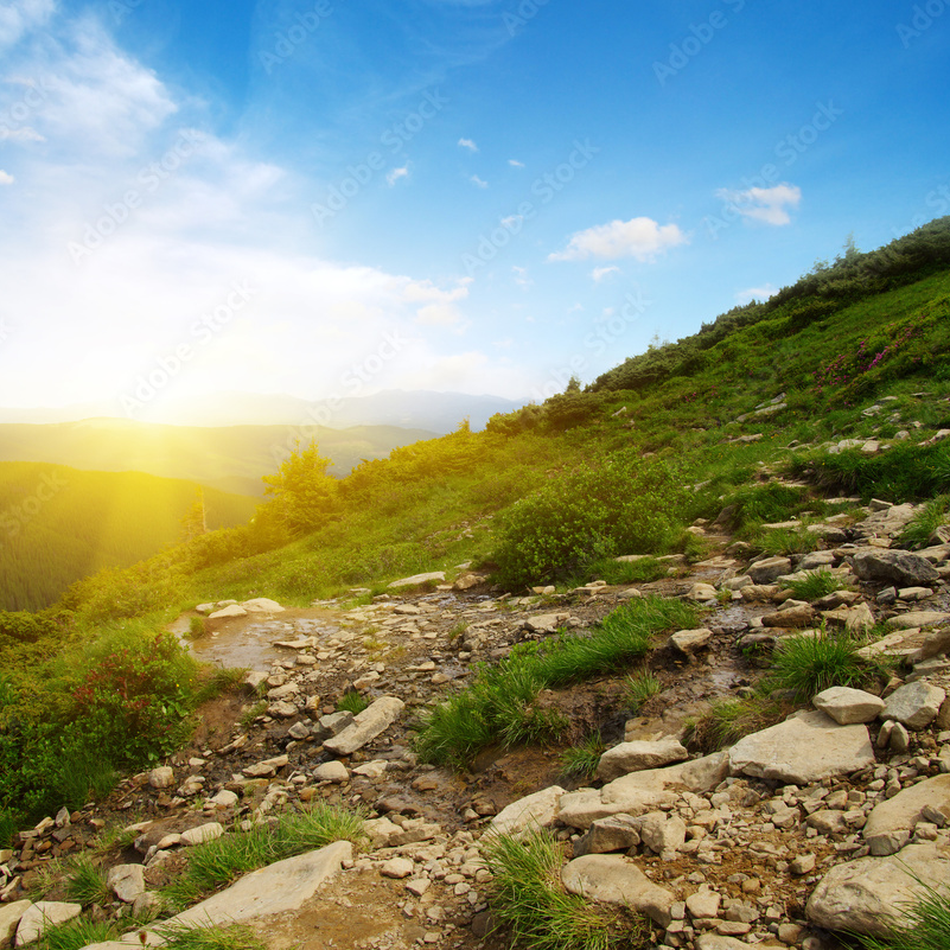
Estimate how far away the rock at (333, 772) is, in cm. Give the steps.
Edges: (312, 773), (349, 776)
Actual span ≈ 35.4 cm
Apparent span = √((349 − 312)² + (776 − 773)²) = 37 px
Focal length ≈ 530 px
Depth = focal length × actual span / apparent span = 530 × 35.4 / 37 = 507.1 cm
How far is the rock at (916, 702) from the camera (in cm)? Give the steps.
Edges: (885, 699), (934, 718)
Actual span ≈ 29.6 cm
Apparent span = √((934 − 885)² + (718 − 699)²) = 53 px
Depth = focal length × actual span / apparent span = 530 × 29.6 / 53 = 296.0 cm
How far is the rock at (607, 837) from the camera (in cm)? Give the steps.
Edges: (574, 840), (641, 827)
Actual span ≈ 35.5 cm
Apparent span = √((641 − 574)² + (840 − 827)²) = 68 px
Depth = focal length × actual span / apparent span = 530 × 35.5 / 68 = 276.7 cm
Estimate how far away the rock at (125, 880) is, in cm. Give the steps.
Edges: (126, 864), (126, 902)
Actual span ≈ 29.0 cm
Apparent span = 902 − 864 = 38 px
Depth = focal length × actual span / apparent span = 530 × 29.0 / 38 = 404.5 cm
